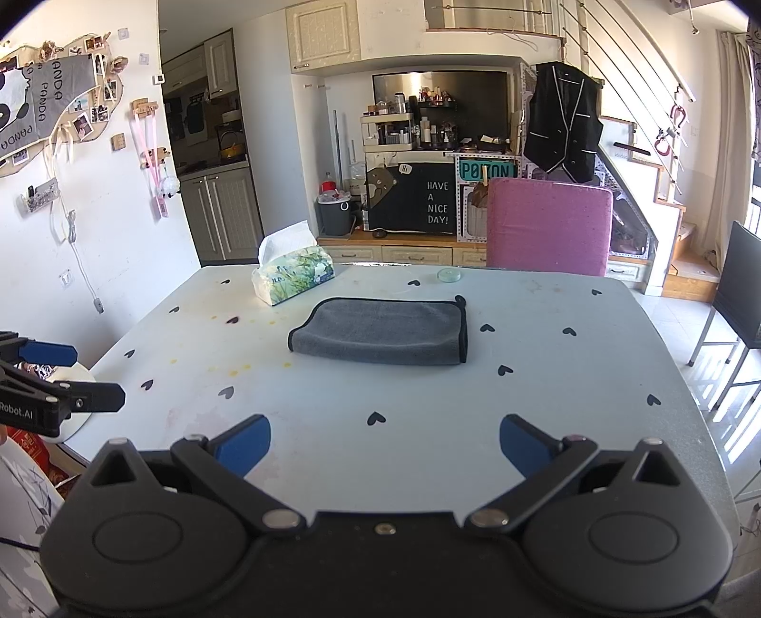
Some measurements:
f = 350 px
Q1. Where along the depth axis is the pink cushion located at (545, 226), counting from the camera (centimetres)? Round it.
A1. roughly 180 centimetres

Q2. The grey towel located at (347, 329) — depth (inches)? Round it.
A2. roughly 25 inches

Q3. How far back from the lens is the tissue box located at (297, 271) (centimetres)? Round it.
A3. roughly 75 centimetres

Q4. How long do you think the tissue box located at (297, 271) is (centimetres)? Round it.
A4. roughly 19 centimetres

